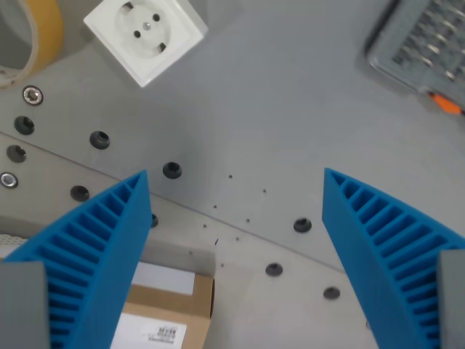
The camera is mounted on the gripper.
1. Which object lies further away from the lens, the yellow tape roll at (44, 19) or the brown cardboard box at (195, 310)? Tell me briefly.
I'd go with the brown cardboard box.
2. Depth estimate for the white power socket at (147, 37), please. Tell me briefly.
The depth is 0.330 metres.
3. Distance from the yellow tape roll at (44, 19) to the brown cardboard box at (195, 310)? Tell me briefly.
Around 0.276 metres, point to point.
